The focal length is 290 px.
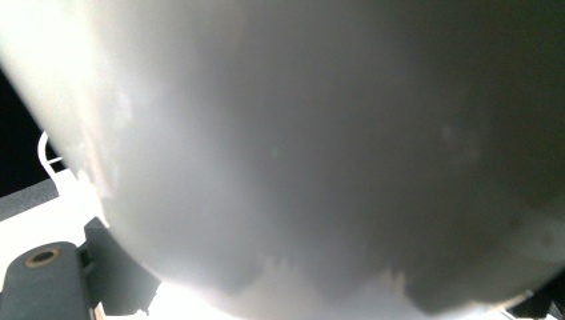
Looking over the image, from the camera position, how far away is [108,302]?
0.081 m
